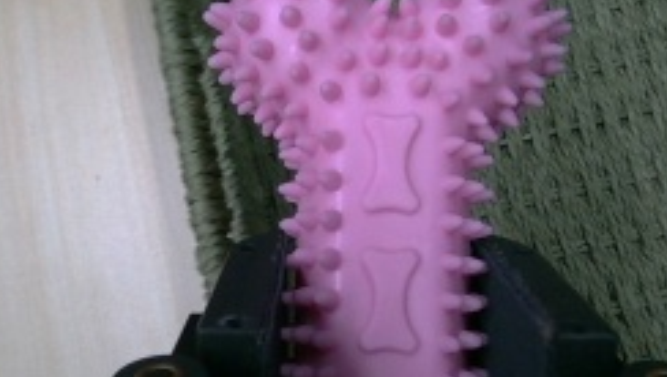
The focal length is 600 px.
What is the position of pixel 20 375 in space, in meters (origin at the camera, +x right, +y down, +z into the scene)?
(-0.139, 0.083, 0.253)

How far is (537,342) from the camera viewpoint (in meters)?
0.068

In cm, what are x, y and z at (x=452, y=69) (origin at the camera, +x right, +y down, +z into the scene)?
(1.6, -1.5, 8.0)

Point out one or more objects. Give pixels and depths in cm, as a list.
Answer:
- pink spiky bone-shaped chew toy (395, 222): 7.7 cm

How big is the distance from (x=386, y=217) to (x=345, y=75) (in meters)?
0.020

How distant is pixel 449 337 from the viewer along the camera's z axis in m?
0.074

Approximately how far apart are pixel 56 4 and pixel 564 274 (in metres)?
0.267

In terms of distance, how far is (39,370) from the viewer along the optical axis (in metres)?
0.253

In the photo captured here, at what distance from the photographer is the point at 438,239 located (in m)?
0.077

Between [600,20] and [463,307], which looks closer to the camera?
[463,307]

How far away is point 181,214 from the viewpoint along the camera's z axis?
26.5 centimetres

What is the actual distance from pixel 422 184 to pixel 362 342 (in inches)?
0.86

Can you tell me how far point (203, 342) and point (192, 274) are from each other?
199 millimetres

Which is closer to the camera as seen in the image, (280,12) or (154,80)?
(280,12)

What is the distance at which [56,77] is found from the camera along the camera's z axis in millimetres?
284

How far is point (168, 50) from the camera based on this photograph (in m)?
0.150

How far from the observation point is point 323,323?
0.076 metres

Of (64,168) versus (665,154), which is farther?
(64,168)
